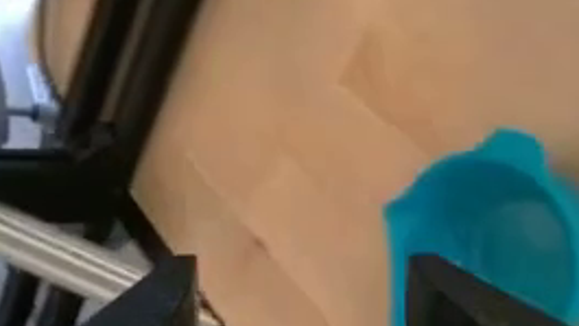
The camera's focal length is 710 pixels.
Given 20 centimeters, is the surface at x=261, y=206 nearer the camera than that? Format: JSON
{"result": false}
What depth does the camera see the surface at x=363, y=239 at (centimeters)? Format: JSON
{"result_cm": 29.6}
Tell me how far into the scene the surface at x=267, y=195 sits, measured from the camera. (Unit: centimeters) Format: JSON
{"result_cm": 33.7}
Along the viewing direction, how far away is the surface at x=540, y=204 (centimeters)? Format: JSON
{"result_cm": 22.2}
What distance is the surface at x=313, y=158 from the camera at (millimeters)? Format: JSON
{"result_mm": 317}
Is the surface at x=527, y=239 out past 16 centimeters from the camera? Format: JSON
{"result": true}
